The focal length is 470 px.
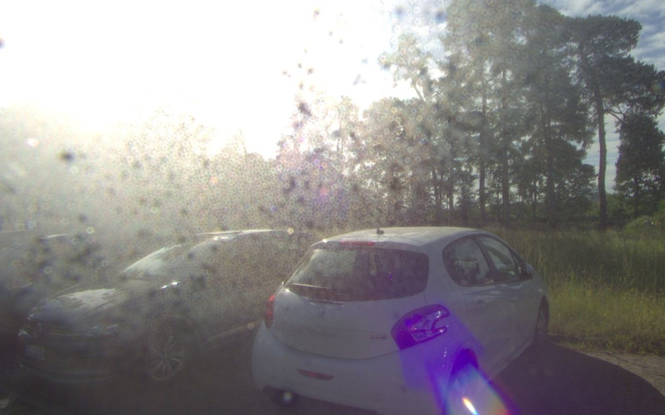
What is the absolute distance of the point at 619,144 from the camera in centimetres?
4108

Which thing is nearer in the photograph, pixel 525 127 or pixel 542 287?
pixel 542 287

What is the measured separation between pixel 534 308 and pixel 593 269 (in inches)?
197

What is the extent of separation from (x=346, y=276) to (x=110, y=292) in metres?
2.57

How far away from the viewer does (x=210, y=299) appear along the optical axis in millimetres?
5060

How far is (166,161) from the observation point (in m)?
32.7

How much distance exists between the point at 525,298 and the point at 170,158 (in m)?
32.0

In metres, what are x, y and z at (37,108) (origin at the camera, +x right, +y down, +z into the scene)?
(-10.99, -3.54, 18.37)

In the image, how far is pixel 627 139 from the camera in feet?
133

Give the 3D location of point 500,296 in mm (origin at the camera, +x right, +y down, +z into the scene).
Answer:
(1411, 724, 3866)

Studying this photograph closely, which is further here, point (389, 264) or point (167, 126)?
point (167, 126)

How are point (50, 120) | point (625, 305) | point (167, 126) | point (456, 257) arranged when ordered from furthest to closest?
point (167, 126) → point (50, 120) → point (625, 305) → point (456, 257)

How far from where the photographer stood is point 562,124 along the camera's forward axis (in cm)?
4504

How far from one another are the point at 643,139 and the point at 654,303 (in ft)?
131

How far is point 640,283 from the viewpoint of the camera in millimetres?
7380

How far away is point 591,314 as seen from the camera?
5.36 metres

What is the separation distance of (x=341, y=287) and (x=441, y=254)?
796 mm

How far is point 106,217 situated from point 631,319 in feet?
244

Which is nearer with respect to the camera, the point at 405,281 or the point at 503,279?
the point at 405,281

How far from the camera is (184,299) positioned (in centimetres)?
479

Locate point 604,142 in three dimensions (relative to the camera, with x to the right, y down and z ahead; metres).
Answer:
(23.84, -5.47, 40.23)

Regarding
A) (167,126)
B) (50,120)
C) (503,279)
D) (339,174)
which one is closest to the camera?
(503,279)

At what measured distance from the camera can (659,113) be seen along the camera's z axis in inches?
1550
